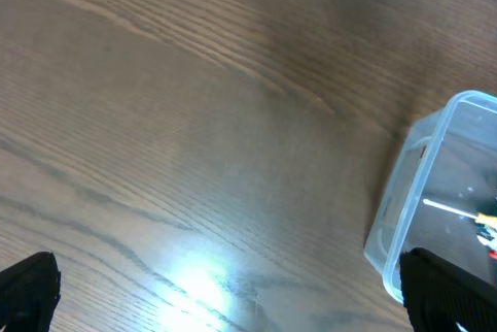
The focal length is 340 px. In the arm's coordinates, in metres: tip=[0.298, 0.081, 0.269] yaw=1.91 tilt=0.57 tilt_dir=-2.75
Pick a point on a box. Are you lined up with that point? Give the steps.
Box: pixel (484, 145)
Spot straight below the gripper: (249, 204)
Offset right in the picture ≈ 0.256 m
Offset up in the picture ≈ 0.065 m
Picture right, in the arm's axes = (cos(yaw), sin(yaw)) = (cos(1.91), sin(1.91)) = (-0.333, 0.943)
Picture up, in the arm's axes = (-sin(yaw), cos(yaw)) = (-0.943, -0.333)
Move = offset right × picture right + offset up × picture up = 0.256 × (-0.333, 0.943) + 0.065 × (-0.943, -0.333) = (-0.147, 0.220) m
New position = tip + move = (0.298, 0.081) + (-0.147, 0.220) = (0.151, 0.301) m
Length of the move = √((-0.147)² + 0.220²) = 0.265 m
Lined up (within 0.02 m)? 0.265 ≥ 0.02, so no
